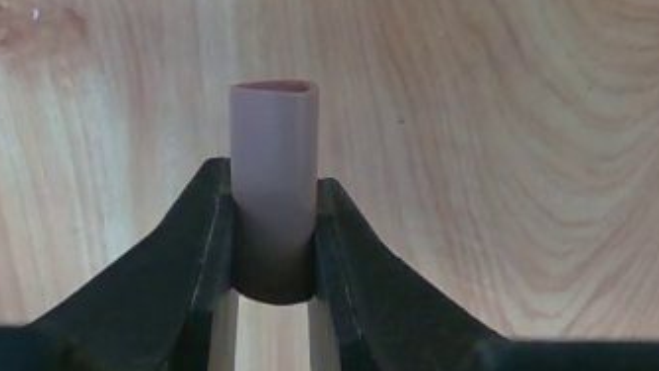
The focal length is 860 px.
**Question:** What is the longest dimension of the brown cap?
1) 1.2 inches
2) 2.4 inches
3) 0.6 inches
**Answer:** 1

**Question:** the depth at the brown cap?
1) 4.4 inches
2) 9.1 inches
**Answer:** 1

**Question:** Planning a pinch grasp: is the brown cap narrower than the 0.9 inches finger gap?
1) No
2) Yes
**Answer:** 2

